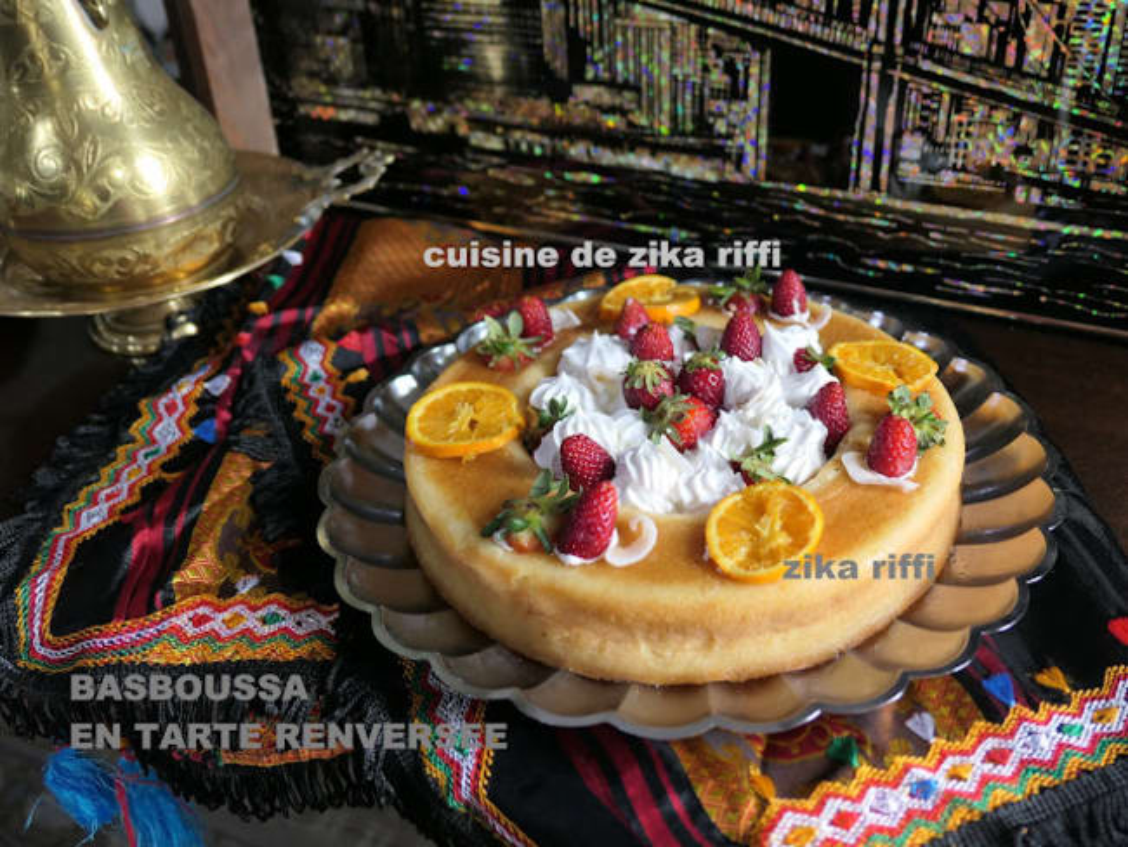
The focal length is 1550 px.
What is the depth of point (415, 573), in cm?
78.8
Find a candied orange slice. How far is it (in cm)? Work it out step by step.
Pixel: (464, 420)
Opposite edges: (406, 429), (519, 410)
Apparent size = sqrt((519 - 406)^2 + (429 - 410)^2) = 115 px
Real size: about 6.0 cm
Distance = focal length * real size / apparent size = 1550 * 6.0 / 115 = 80.9 cm
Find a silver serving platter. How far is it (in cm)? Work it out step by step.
Pixel: (703, 709)
Opposite edges: (339, 584), (1052, 558)
Apparent size = sqrt((1052 - 339)^2 + (584 - 558)^2) = 713 px
Real size: about 34.8 cm
Distance = focal length * real size / apparent size = 1550 * 34.8 / 713 = 75.7 cm
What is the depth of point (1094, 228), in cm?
96.7
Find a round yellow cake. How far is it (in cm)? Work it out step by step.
Pixel: (681, 573)
Opposite edges: (420, 558), (951, 542)
Apparent size = sqrt((951 - 420)^2 + (558 - 542)^2) = 531 px
Real size: about 24.8 cm
Distance = focal length * real size / apparent size = 1550 * 24.8 / 531 = 72.4 cm
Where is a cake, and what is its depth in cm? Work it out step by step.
Pixel: (691, 488)
Opposite edges: (410, 514), (962, 472)
Apparent size = sqrt((962 - 410)^2 + (514 - 472)^2) = 554 px
Real size: about 26.7 cm
Distance = focal length * real size / apparent size = 1550 * 26.7 / 554 = 74.7 cm
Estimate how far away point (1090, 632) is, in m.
0.747
